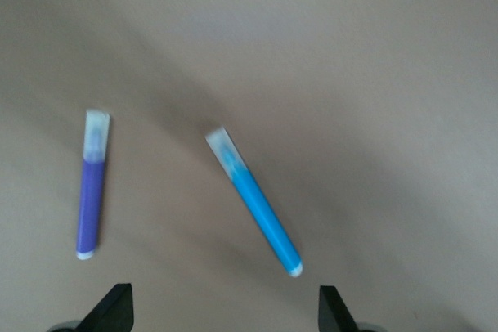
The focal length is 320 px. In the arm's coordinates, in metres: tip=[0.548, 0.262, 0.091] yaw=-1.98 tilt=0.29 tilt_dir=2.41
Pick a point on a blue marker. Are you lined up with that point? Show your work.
Blue marker: at (257, 205)
Where the gripper would land: (246, 207)
Gap right in the picture ≈ 0.008 m
Gap up in the picture ≈ 0.006 m
Picture right, in the arm's axes = (cos(yaw), sin(yaw)) = (cos(-1.98), sin(-1.98)) = (-0.398, -0.917)
Picture up, in the arm's axes = (-sin(yaw), cos(yaw)) = (0.917, -0.398)
Move = gap right × picture right + gap up × picture up = 0.008 × (-0.398, -0.917) + 0.006 × (0.917, -0.398) = (0.002, -0.010) m
New position = tip + move = (0.548, 0.262) + (0.002, -0.010) = (0.550, 0.252) m
Distance to move = √(0.002² + (-0.010)²) = 0.010 m
Lined up (within 0.02 m)? 0.010 < 0.02, so yes
